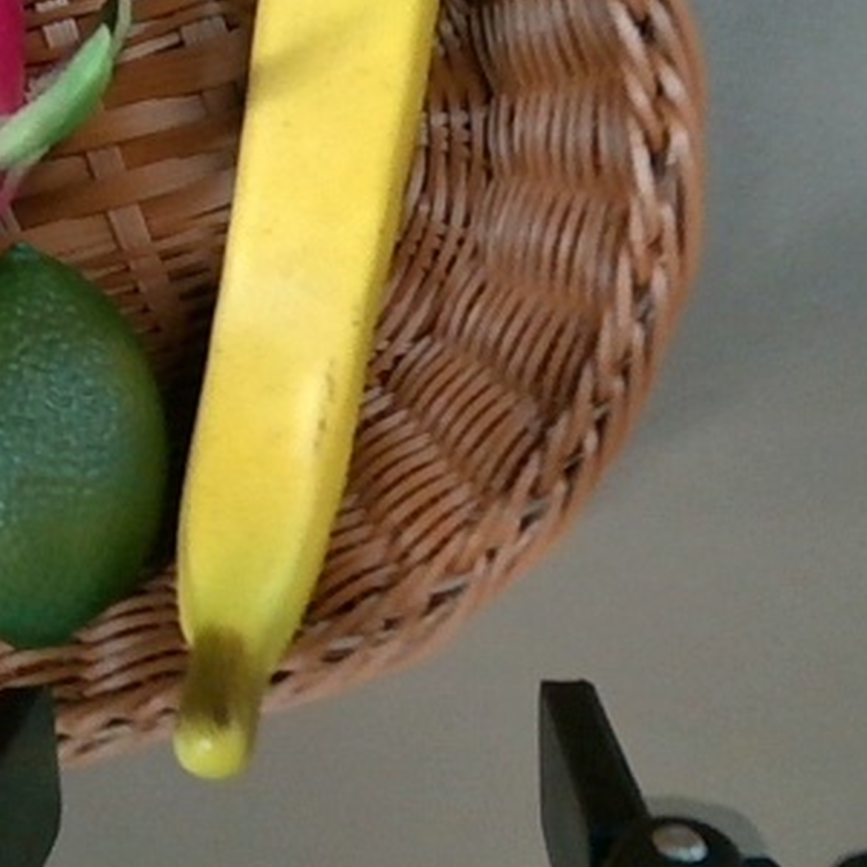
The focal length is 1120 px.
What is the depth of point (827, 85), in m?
0.284
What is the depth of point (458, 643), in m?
0.320
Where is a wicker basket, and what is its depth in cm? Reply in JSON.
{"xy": [585, 244], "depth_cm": 23.4}
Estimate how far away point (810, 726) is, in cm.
33.1
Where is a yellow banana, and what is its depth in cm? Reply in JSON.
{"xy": [307, 215], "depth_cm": 22.6}
